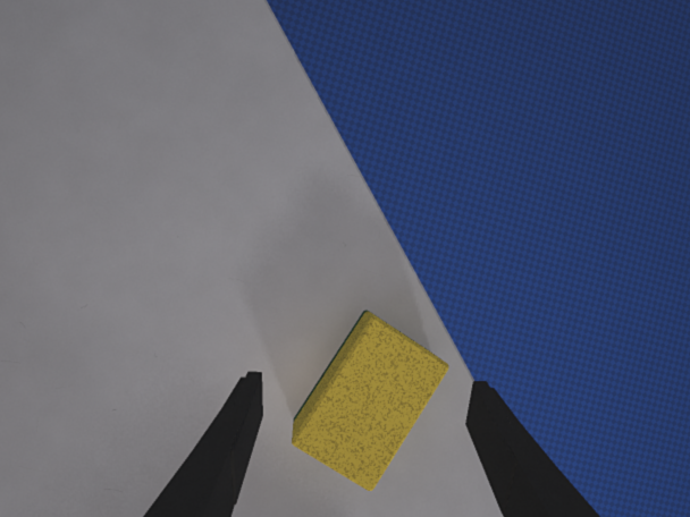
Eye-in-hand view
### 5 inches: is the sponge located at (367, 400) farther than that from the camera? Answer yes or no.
yes

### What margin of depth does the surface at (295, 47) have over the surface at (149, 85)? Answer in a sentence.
From the viewpoint, the surface at (295, 47) is farther than the surface at (149, 85) by approximately 31.1 inches.

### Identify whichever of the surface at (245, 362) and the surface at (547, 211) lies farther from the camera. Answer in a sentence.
Between the surface at (245, 362) and the surface at (547, 211), the one lying at greater depth is the surface at (547, 211).

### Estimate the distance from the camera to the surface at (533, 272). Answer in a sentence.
The z-distance from the camera to the surface at (533, 272) is 43.6 inches.

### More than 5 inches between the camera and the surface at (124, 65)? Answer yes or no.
yes

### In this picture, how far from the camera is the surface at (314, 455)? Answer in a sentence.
The picture puts the surface at (314, 455) at a depth of 8.9 inches.

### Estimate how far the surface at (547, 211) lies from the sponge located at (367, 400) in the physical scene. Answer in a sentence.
The distance of the sponge located at (367, 400) from the surface at (547, 211) is about 42.6 inches.

